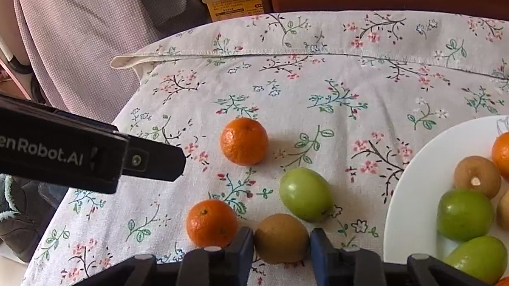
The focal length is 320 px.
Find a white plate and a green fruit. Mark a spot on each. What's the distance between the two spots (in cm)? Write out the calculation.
White plate: pixel (412, 215), depth ≈ 16.3 cm
Green fruit: pixel (305, 193), depth ≈ 17.4 cm
Offset across the image ≈ 6.1 cm
Depth offset = 17.4 - 16.3 = 1.1 cm
Distance = sqrt(offset across the image^2 + depth offset^2) = sqrt(6.1^2 + 1.1^2) = 6.2 cm
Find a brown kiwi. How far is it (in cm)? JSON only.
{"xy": [281, 237], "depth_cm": 13.9}
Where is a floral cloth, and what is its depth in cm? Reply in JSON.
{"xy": [327, 79], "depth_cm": 27.5}
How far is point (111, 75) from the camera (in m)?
0.49
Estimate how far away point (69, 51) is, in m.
0.44
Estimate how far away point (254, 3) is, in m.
0.48
